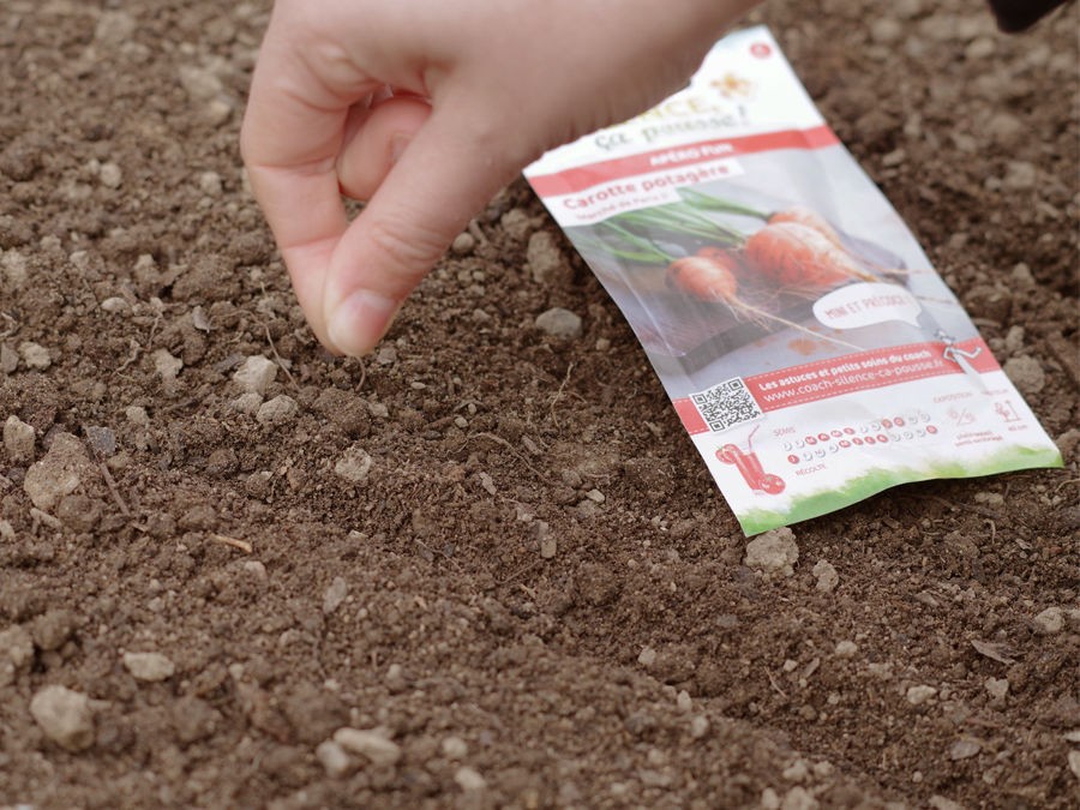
To fit around the seed packet, the fingers should spread 3.3 inches.
